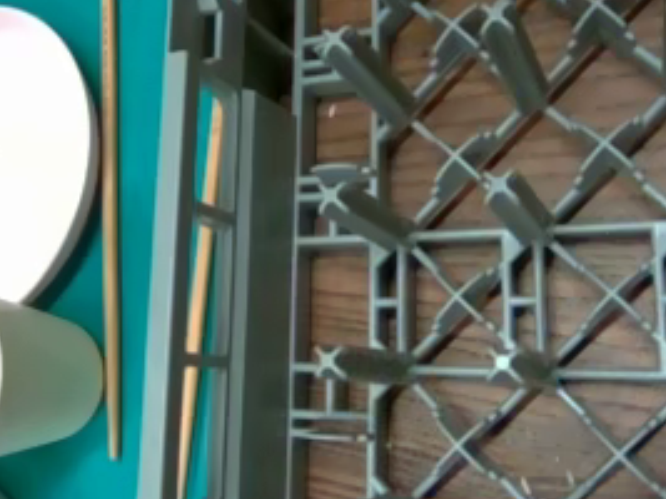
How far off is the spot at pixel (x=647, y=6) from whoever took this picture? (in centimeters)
31.6 cm.
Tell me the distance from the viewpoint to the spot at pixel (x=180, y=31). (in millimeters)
It's about 286 mm away.
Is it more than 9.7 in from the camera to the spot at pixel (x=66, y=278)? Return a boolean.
true
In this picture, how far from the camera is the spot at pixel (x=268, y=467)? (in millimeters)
Looks like 312 mm.
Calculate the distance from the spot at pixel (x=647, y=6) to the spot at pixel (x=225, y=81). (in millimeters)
Approximately 164 mm.
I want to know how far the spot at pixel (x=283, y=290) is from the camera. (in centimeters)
Its depth is about 33.1 cm.
